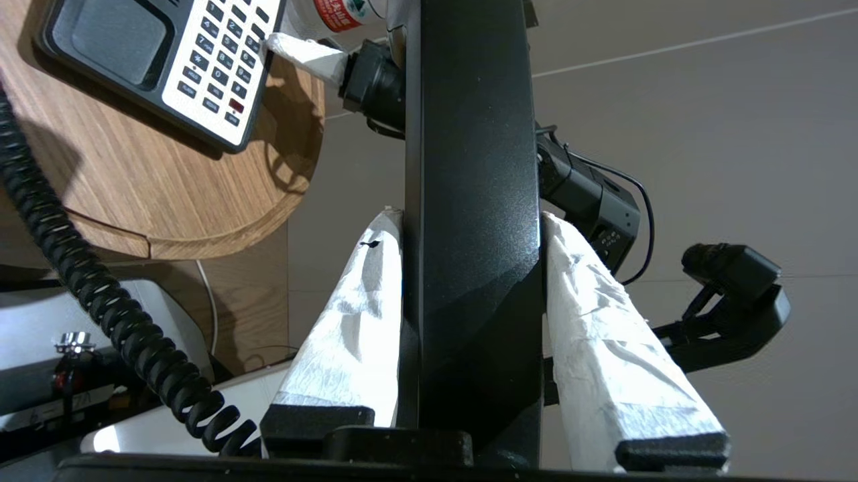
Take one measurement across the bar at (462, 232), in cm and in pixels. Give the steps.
Physical span: about 3.2 cm
Edge pixels: (403, 231), (539, 234)
Apparent span = sqrt((539 - 403)^2 + (234 - 231)^2) = 136 px
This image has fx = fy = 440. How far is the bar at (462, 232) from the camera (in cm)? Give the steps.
Depth = focal length * physical span / apparent span = 440 * 3.2 / 136 = 10.4 cm
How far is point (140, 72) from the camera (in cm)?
31.1
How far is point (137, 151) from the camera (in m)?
0.333
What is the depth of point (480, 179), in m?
0.103
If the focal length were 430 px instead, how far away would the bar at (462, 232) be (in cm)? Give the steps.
Depth = focal length * physical span / apparent span = 430 * 3.2 / 136 = 10.1 cm
